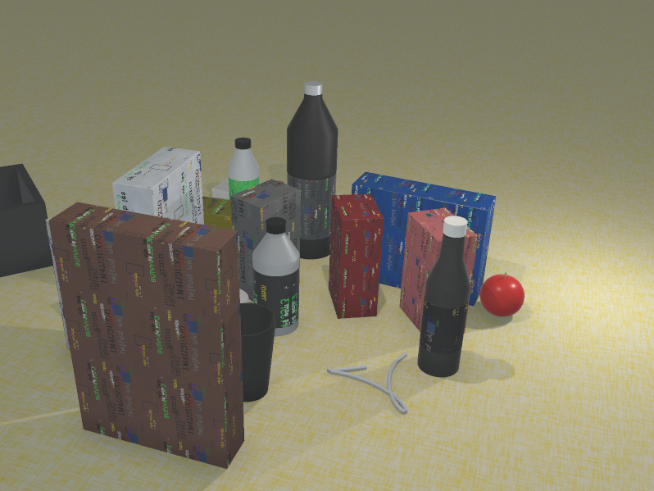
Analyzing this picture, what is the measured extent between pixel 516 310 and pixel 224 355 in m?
0.544

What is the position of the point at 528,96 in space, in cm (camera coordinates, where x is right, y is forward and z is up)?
(63.8, 230.7, 47.3)

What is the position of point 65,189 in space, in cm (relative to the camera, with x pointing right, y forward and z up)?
(-56.1, 156.3, 12.0)

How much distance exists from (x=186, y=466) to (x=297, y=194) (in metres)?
0.467

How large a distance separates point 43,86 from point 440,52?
144.9 centimetres

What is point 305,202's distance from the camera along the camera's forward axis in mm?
1269

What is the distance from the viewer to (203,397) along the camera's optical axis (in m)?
0.819

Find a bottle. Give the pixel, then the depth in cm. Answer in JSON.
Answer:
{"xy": [313, 169], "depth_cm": 123.9}

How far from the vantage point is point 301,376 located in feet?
3.345

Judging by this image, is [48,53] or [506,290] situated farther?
[48,53]

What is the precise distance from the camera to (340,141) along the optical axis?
1884mm

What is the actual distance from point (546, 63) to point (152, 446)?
2282mm

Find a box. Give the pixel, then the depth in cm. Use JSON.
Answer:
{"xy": [355, 255], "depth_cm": 110.1}

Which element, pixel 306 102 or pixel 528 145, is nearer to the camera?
pixel 306 102

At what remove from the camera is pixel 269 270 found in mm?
1052

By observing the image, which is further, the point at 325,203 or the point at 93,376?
the point at 325,203

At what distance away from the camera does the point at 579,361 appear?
1069 mm

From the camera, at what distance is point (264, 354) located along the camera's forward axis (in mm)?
935

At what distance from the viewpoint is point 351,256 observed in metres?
1.101
